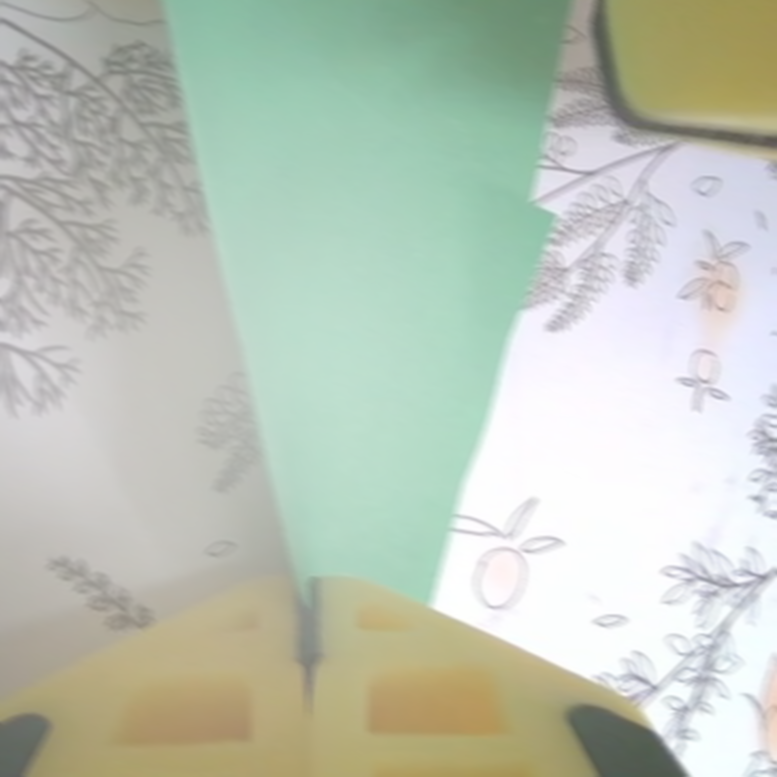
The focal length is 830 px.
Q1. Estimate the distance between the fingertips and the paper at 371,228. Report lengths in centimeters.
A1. 4.6 cm.

